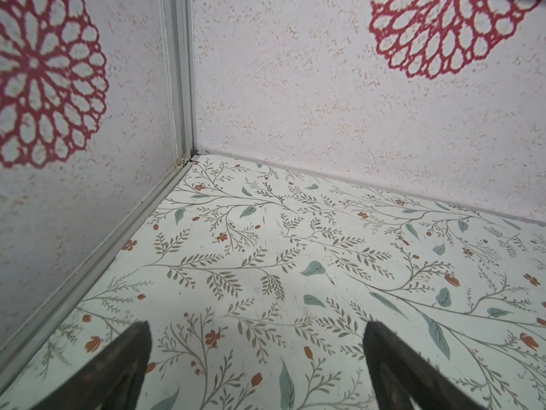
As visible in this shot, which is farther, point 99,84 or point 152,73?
point 152,73

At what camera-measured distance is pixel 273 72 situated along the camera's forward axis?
15.58 inches

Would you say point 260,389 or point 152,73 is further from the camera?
point 152,73

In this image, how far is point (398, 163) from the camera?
1.508 ft

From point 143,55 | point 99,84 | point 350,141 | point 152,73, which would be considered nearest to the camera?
point 99,84

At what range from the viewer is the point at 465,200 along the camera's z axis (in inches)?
18.84

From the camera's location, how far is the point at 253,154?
1.586 feet

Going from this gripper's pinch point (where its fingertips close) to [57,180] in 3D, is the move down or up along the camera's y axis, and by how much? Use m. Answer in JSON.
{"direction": "up", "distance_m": 0.074}

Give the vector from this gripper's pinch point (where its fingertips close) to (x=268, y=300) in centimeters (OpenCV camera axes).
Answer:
(0.1, 4.1, 14.1)

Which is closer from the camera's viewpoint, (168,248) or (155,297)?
(155,297)

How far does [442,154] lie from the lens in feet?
1.449

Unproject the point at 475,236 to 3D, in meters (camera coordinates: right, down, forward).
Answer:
(0.306, 0.044, 0.374)

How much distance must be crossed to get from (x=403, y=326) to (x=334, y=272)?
79mm

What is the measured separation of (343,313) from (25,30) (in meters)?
0.369

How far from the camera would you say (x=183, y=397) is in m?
0.166

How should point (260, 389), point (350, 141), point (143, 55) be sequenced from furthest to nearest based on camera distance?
point (350, 141) → point (143, 55) → point (260, 389)

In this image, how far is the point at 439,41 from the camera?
0.351 meters

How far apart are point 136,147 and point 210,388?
0.322 metres

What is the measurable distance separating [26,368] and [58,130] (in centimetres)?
19.8

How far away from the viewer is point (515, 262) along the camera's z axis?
0.345 metres

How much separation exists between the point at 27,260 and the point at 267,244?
248 mm

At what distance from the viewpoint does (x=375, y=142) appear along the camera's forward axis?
0.443m

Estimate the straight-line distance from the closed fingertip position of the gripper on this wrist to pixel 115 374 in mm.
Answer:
49

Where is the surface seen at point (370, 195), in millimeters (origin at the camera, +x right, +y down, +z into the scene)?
(167, -15, 415)

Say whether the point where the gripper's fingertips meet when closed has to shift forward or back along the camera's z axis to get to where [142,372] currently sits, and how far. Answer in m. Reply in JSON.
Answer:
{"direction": "back", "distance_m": 0.021}

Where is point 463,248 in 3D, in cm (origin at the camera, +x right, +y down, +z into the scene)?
(26.8, 5.8, 34.7)

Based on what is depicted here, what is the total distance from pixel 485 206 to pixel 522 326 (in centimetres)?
28.3
